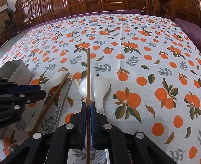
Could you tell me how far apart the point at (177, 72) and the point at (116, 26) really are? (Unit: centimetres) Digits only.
29.1

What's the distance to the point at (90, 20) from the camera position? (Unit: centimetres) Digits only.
45.9

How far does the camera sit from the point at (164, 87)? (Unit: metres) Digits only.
0.171

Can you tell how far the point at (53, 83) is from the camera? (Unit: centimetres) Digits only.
20.2

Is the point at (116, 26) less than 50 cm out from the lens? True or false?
true

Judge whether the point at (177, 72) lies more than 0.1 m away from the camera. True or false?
true

